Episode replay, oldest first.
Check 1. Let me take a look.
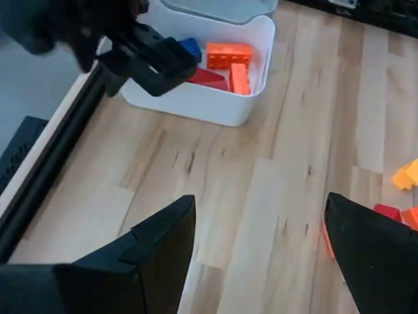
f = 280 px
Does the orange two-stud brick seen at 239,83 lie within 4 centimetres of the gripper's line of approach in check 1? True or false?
true
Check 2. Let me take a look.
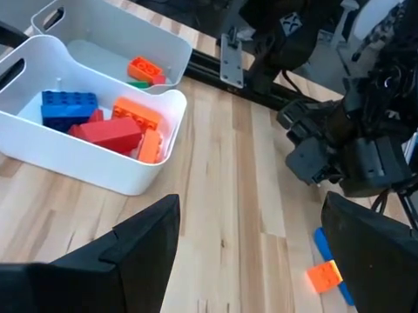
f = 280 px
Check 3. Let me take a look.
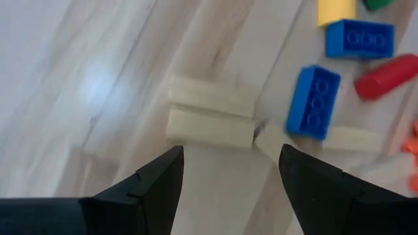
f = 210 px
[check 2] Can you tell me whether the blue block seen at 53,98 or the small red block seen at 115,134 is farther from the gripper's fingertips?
blue block
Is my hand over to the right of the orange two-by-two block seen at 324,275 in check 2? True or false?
false
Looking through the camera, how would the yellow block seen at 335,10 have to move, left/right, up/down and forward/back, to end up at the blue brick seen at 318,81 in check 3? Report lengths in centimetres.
2.1 left, then 7.0 down, then 0.6 back
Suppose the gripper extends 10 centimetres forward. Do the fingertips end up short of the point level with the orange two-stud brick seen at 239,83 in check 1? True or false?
true
